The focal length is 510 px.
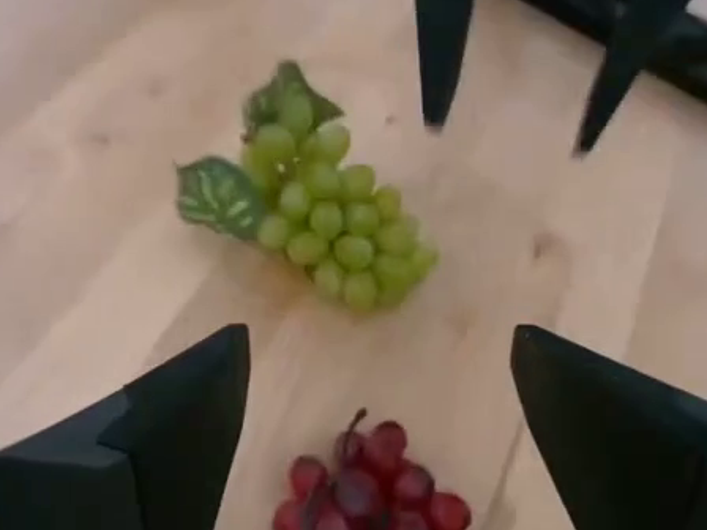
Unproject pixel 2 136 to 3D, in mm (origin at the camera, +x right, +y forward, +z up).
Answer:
(-200, 280, 73)

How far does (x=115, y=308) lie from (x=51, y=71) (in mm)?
163

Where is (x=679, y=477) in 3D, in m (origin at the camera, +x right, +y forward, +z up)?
(0.039, 0.063, -0.026)

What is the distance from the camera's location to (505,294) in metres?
0.315

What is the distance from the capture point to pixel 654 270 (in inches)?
13.80

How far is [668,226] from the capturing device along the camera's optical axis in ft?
1.214

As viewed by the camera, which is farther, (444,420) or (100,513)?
(444,420)

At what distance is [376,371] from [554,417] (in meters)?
0.189

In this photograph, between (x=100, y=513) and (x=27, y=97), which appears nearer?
(x=100, y=513)

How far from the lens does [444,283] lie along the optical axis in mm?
308

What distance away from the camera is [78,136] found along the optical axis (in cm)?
29.1

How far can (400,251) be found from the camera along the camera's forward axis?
26.1 centimetres

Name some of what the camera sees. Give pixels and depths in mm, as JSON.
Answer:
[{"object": "red grapes", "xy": [366, 488], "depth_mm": 216}]

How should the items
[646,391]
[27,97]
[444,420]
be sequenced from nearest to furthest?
[646,391] < [444,420] < [27,97]

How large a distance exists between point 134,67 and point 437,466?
0.300 m

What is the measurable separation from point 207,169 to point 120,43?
0.145 meters

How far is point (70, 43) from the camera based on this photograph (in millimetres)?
317

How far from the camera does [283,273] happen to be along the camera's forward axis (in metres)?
0.286
